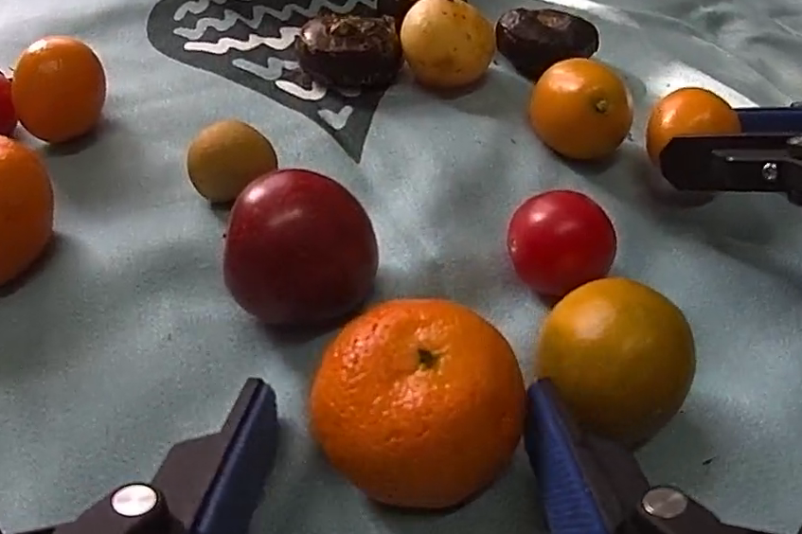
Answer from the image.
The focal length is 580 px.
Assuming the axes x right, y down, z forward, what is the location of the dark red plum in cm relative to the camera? (-2.2, 0.2, 12.9)
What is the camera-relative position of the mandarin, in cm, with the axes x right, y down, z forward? (0.4, 3.0, 10.3)
